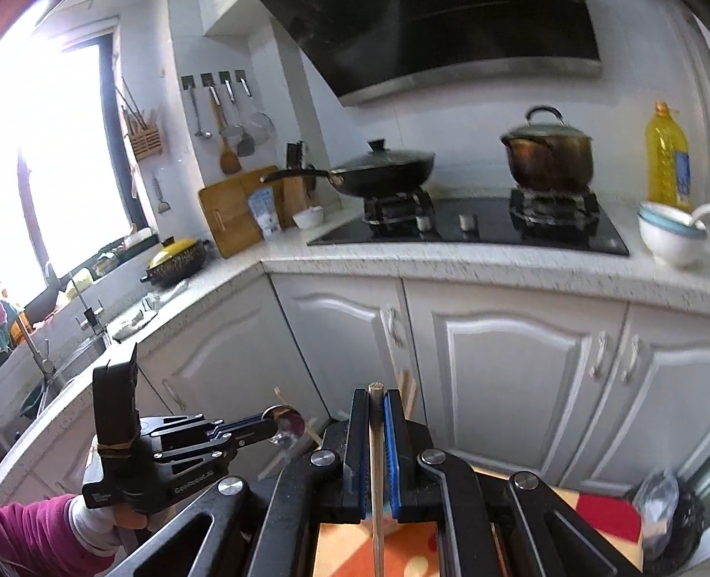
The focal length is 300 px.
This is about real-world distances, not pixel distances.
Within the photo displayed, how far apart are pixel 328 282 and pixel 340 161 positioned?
2.318 feet

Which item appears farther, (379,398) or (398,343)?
(398,343)

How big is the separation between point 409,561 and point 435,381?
456 millimetres

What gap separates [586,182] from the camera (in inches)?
18.87

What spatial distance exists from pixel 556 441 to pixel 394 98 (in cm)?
119.4

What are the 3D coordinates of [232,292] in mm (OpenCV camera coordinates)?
(-331, 5, 758)

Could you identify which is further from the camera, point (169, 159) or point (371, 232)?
point (169, 159)

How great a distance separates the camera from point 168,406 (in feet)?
2.04

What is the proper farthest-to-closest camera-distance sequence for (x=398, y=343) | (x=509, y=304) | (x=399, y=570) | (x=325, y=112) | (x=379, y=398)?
(x=325, y=112) → (x=398, y=343) → (x=509, y=304) → (x=399, y=570) → (x=379, y=398)

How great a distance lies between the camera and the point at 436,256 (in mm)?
512

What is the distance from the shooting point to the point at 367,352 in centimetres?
78.0

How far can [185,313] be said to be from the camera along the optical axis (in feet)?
2.13

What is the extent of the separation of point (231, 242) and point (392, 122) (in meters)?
0.74

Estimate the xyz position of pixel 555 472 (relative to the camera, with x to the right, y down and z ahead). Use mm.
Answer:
(562, 496, 568)

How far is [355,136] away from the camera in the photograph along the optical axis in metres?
1.10

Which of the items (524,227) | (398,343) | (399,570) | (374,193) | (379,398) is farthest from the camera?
(374,193)

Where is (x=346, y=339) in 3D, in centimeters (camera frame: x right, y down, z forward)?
(-2.4, 14.1, 80.8)

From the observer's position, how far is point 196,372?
2.273 ft

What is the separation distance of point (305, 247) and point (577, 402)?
0.77 meters

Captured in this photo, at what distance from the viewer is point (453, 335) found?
1.924 feet

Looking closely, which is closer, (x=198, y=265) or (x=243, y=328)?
(x=243, y=328)

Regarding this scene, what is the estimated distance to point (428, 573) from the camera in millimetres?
242

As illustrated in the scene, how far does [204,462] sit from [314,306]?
2.173ft
